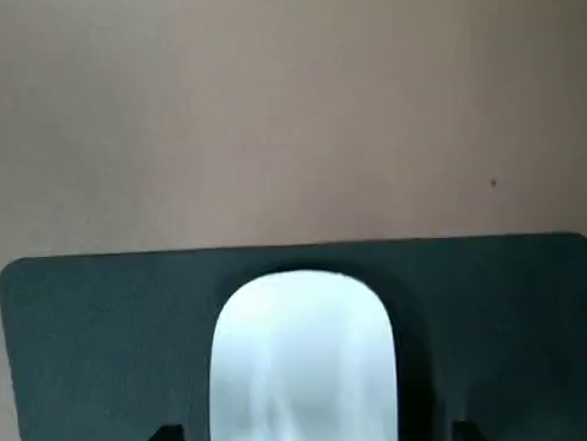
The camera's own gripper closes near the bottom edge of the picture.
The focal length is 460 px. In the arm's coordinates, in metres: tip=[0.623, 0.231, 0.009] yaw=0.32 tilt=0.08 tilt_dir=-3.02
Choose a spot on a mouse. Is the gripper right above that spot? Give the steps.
Mouse: at (302, 384)
Going straight down, the gripper lands at: (322, 427)
Gap right in the picture ≈ -0.004 m
Gap up in the picture ≈ 0.020 m
Picture right, in the arm's axes = (cos(yaw), sin(yaw)) = (cos(0.32), sin(0.32)) = (0.949, 0.315)
Picture up, in the arm's axes = (-sin(yaw), cos(yaw)) = (-0.315, 0.949)
Move = gap right * picture right + gap up * picture up = -0.004 * (0.949, 0.315) + 0.020 * (-0.315, 0.949) = (-0.010, 0.018) m
New position = tip + move = (0.623, 0.231) + (-0.010, 0.018) = (0.613, 0.249) m
Distance to move = sqrt((-0.010)^2 + 0.018^2) = 0.021 m
Lined up (within 0.02 m)? 0.021 >= 0.02, so no
